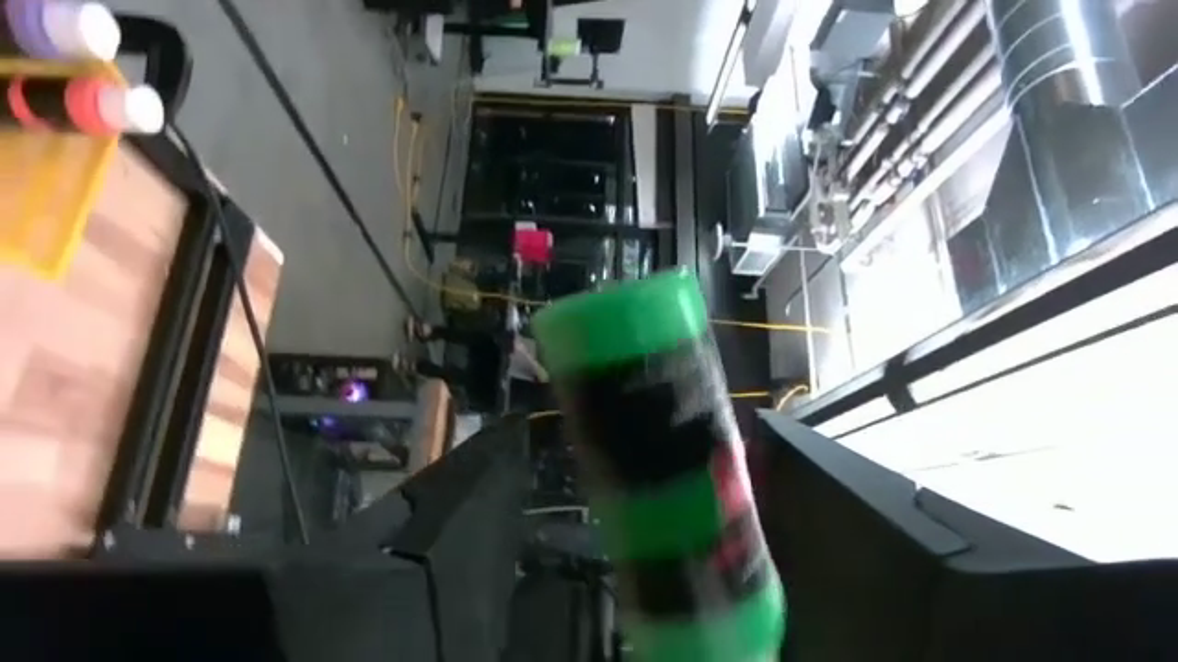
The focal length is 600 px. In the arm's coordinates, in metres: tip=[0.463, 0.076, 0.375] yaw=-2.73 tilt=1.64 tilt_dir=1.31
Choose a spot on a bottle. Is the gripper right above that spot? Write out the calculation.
Bottle: pixel (628, 346)
Where the gripper would land: (647, 440)
Error right in the image ≈ 0.012 m (measured parallel to the ground, though from here the point appears left of the landing spot)
Error up in the image ≈ -0.012 m (measured parallel to the ground, though from here the point appears above the landing spot)
Image right, in the arm's axes = (cos(yaw), sin(yaw)) = (cos(-2.73), sin(-2.73)) = (-0.916, -0.400)
Image up, in the arm's axes = (-sin(yaw), cos(yaw)) = (0.400, -0.916)
Move = error right × image right + error up × image up = 0.012 × (-0.916, -0.400) + (-0.012) × (0.400, -0.916) = (-0.016, 0.006) m
Goal = tip + move = (0.463, 0.076) + (-0.016, 0.006) = (0.447, 0.082) m
Length of the move = √((-0.016)² + 0.006²) = 0.017 m
Lined up (within 0.02 m)? 0.017 < 0.02, so yes
